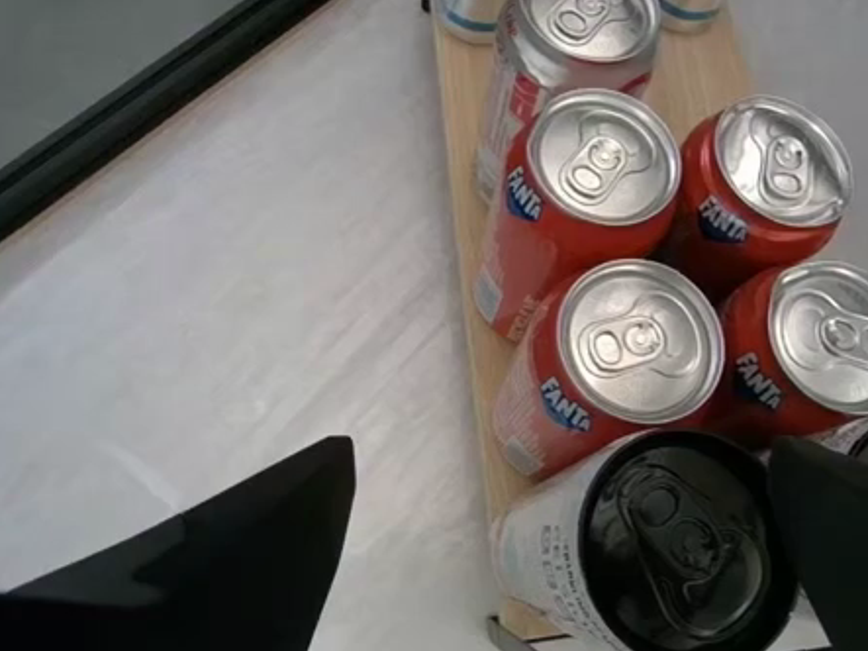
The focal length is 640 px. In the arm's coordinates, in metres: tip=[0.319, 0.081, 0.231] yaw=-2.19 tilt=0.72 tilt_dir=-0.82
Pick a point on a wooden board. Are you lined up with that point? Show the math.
Wooden board: at (698, 83)
Going straight down, the gripper lands at: (442, 544)
Error right in the picture ≈ 0.146 m
Error up in the picture ≈ 0.271 m
Picture right, in the arm's axes = (cos(yaw), sin(yaw)) = (cos(-2.19), sin(-2.19)) = (-0.580, -0.814)
Picture up, in the arm's axes = (-sin(yaw), cos(yaw)) = (0.814, -0.580)
Move = error right × picture right + error up × picture up = 0.146 × (-0.580, -0.814) + 0.271 × (0.814, -0.580) = (0.136, -0.276) m
Target = tip + move = (0.319, 0.081) + (0.136, -0.276) = (0.455, -0.195) m
Length of the move = √(0.136² + (-0.276)²) = 0.308 m
Lined up (within 0.02 m)? 0.308 ≥ 0.02, so no
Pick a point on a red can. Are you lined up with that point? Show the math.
Red can: at (584, 200)
Going straight down, the gripper lands at: (442, 544)
Error right in the picture ≈ 0.030 m
Error up in the picture ≈ 0.100 m
Picture right, in the arm's axes = (cos(yaw), sin(yaw)) = (cos(-2.19), sin(-2.19)) = (-0.580, -0.814)
Picture up, in the arm's axes = (-sin(yaw), cos(yaw)) = (0.814, -0.580)
Move = error right × picture right + error up × picture up = 0.030 × (-0.580, -0.814) + 0.100 × (0.814, -0.580) = (0.064, -0.082) m
Target = tip + move = (0.319, 0.081) + (0.064, -0.082) = (0.383, -0.001) m
Length of the move = √(0.064² + (-0.082)²) = 0.104 m
Lined up (within 0.02 m)? 0.104 ≥ 0.02, so no
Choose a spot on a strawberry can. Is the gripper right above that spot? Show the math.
Strawberry can: at (616, 363)
Going straight down, the gripper lands at: (442, 544)
Error right in the picture ≈ 0.037 m
Error up in the picture ≈ 0.044 m
Picture right, in the arm's axes = (cos(yaw), sin(yaw)) = (cos(-2.19), sin(-2.19)) = (-0.580, -0.814)
Picture up, in the arm's axes = (-sin(yaw), cos(yaw)) = (0.814, -0.580)
Move = error right × picture right + error up × picture up = 0.037 × (-0.580, -0.814) + 0.044 × (0.814, -0.580) = (0.014, -0.056) m
Target = tip + move = (0.319, 0.081) + (0.014, -0.056) = (0.333, 0.025) m
Length of the move = √(0.014² + (-0.056)²) = 0.058 m
Lined up (within 0.02 m)? 0.058 ≥ 0.02, so no
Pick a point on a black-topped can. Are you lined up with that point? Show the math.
Black-topped can: at (637, 550)
Going straight down, the gripper lands at: (442, 544)
Error right in the picture ≈ 0.029 m
Error up in the picture ≈ -0.013 m
Picture right, in the arm's axes = (cos(yaw), sin(yaw)) = (cos(-2.19), sin(-2.19)) = (-0.580, -0.814)
Picture up, in the arm's axes = (-sin(yaw), cos(yaw)) = (0.814, -0.580)
Move = error right × picture right + error up × picture up = 0.029 × (-0.580, -0.814) + (-0.013) × (0.814, -0.580) = (-0.027, -0.016) m
Target = tip + move = (0.319, 0.081) + (-0.027, -0.016) = (0.292, 0.065) m
Length of the move = √((-0.027)² + (-0.016)²) = 0.031 m
Lined up (within 0.02 m)? 0.031 ≥ 0.02, so no
